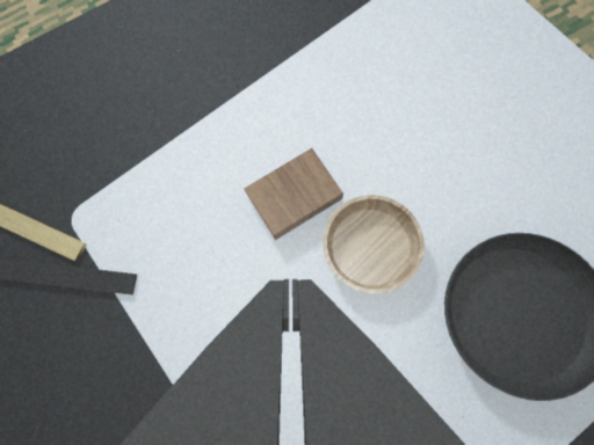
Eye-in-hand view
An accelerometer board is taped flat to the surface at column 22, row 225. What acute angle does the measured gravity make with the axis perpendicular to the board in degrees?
0
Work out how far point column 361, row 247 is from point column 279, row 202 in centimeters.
8
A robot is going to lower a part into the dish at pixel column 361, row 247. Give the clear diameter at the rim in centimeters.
7
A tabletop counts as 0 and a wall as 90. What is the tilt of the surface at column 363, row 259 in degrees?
0
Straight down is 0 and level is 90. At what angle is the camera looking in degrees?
14
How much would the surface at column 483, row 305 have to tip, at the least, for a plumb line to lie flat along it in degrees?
90
